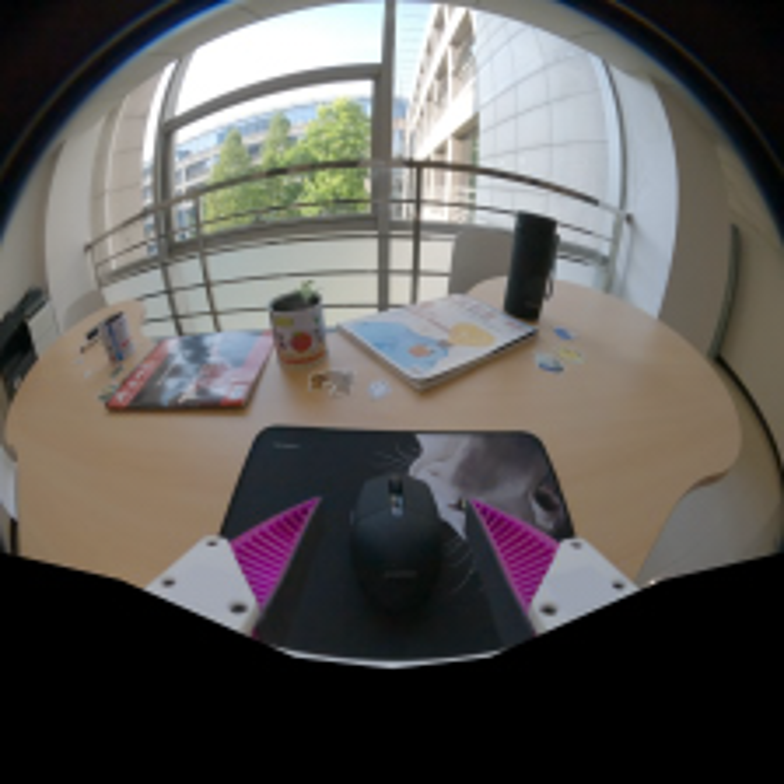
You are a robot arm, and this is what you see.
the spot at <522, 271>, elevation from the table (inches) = 3.8
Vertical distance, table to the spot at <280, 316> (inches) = 3.0
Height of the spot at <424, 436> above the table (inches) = 0.0
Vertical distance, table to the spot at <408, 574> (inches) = 1.4
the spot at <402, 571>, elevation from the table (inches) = 1.5
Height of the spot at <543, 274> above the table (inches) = 3.9
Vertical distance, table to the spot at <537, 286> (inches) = 2.9
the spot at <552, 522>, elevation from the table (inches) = 0.0
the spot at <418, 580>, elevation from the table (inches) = 1.2
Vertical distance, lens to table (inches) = 8.8
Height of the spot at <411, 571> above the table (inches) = 1.5
